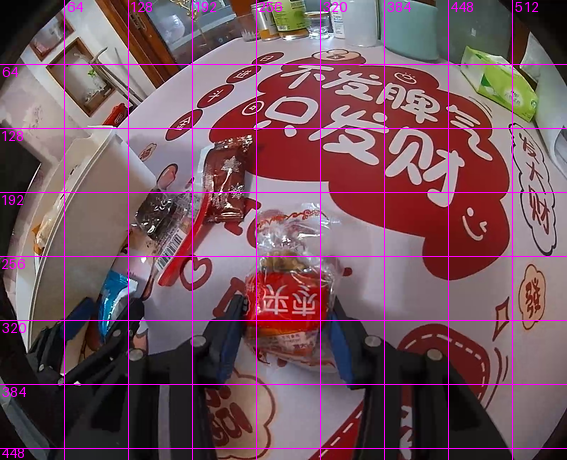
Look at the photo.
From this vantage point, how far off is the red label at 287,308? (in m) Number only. 0.094
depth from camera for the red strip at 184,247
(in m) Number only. 0.162
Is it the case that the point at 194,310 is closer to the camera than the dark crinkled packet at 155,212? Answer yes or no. Yes.
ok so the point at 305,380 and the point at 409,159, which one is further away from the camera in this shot point at 409,159
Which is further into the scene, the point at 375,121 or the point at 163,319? point at 375,121
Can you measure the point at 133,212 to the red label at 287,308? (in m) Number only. 0.189
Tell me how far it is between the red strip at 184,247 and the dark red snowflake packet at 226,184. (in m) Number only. 0.061
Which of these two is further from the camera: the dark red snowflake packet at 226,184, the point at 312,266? dark red snowflake packet at 226,184
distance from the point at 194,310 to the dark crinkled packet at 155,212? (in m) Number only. 0.095
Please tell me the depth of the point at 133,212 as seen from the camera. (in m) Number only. 0.181
